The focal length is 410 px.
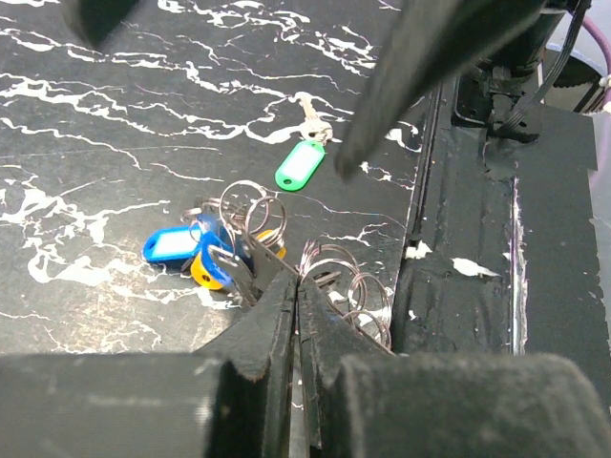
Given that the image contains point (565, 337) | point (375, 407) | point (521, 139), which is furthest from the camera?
point (521, 139)

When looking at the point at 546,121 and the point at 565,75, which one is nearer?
the point at 546,121

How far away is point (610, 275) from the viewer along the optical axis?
0.265 m

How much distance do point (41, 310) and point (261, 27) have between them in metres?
0.306

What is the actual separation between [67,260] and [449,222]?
24.7cm

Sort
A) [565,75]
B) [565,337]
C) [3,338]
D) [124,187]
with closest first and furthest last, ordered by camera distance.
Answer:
[3,338] < [565,337] < [124,187] < [565,75]

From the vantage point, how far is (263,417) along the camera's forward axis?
0.167 feet

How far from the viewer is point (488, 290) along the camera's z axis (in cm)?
25.7

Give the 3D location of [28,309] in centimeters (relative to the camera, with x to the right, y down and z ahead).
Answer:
(-15.6, 4.5, 22.9)

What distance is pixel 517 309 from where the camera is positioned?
0.815ft

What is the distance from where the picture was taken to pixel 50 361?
0.108 ft

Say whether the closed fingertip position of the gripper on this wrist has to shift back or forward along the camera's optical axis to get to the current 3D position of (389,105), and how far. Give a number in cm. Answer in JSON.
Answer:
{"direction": "back", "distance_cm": 6.3}

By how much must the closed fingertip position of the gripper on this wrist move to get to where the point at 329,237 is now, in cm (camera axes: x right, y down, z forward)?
(1.9, -1.4, 11.9)

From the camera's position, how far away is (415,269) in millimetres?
262

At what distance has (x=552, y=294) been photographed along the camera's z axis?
254 mm

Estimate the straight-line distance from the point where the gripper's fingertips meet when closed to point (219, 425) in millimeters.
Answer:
113

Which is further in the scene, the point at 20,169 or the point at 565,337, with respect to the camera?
the point at 20,169

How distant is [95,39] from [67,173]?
20.5cm

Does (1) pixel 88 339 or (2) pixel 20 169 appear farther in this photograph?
(2) pixel 20 169

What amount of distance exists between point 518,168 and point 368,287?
15.8cm

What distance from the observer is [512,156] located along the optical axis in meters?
0.320

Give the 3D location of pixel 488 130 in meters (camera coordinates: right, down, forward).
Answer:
(0.148, -0.080, 0.334)

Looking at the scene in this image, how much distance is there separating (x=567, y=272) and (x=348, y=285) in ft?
0.471

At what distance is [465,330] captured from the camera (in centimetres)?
24.2

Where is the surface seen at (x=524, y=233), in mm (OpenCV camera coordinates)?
(148, 3, 278)

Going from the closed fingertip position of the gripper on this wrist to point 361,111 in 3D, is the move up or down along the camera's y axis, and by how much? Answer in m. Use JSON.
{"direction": "up", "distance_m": 0.045}

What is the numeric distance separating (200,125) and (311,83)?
0.337 ft
